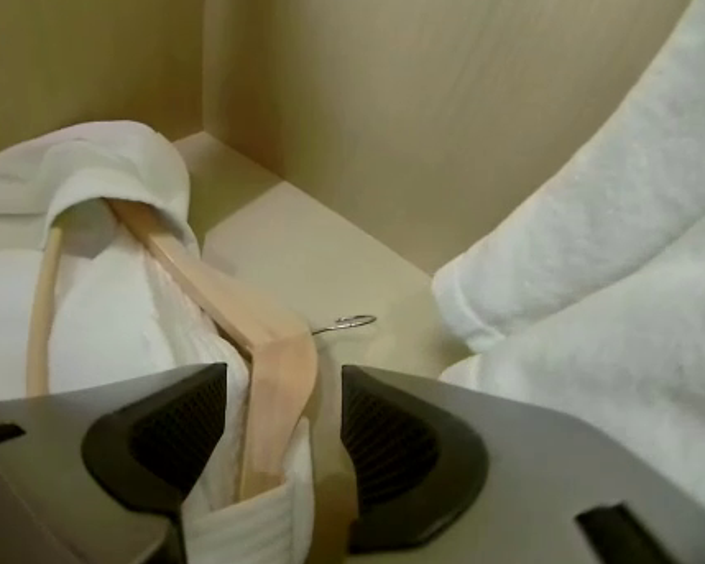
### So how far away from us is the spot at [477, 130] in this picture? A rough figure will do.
The spot at [477, 130] sits about 18 centimetres away.

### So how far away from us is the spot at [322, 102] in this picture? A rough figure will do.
The spot at [322, 102] sits about 21 centimetres away.

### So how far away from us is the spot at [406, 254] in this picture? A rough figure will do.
The spot at [406, 254] sits about 30 centimetres away.

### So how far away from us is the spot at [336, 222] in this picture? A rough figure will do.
The spot at [336, 222] sits about 31 centimetres away.

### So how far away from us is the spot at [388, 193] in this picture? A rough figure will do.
The spot at [388, 193] sits about 26 centimetres away.

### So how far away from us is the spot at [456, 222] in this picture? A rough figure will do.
The spot at [456, 222] sits about 24 centimetres away.

